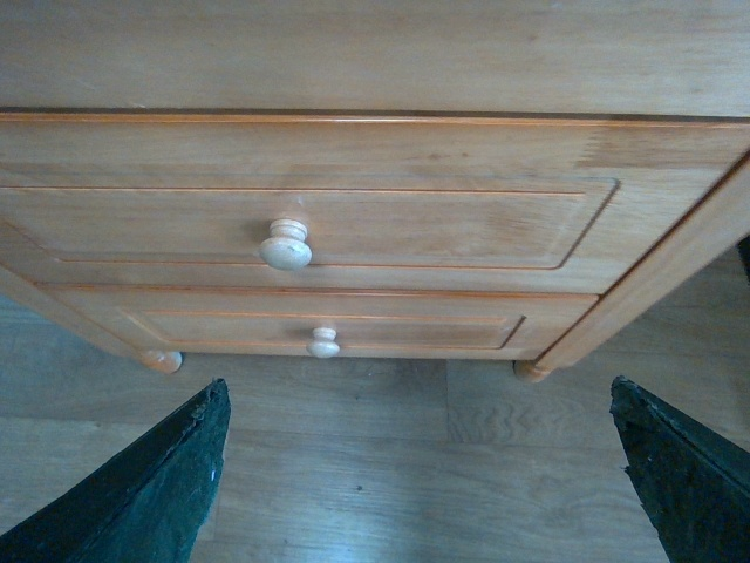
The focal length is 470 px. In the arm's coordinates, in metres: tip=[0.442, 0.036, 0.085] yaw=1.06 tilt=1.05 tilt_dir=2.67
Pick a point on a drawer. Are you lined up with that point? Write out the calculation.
Drawer: at (410, 325)
Spot straight below the gripper: (401, 521)
Gap right in the image ≈ 0.007 m
Gap up in the image ≈ 0.120 m
Image right, in the arm's axes = (cos(yaw), sin(yaw)) = (cos(1.06), sin(1.06)) = (0.489, 0.872)
Image up, in the arm's axes = (-sin(yaw), cos(yaw)) = (-0.872, 0.489)
Move = gap right × image right + gap up × image up = 0.007 × (0.489, 0.872) + 0.120 × (-0.872, 0.489) = (-0.101, 0.065) m
New position = tip + move = (0.442, 0.036) + (-0.101, 0.065) = (0.341, 0.101) m
Distance to move = √((-0.101)² + 0.065²) = 0.120 m
Lined up (within 0.02 m)? 0.120 ≥ 0.02, so no
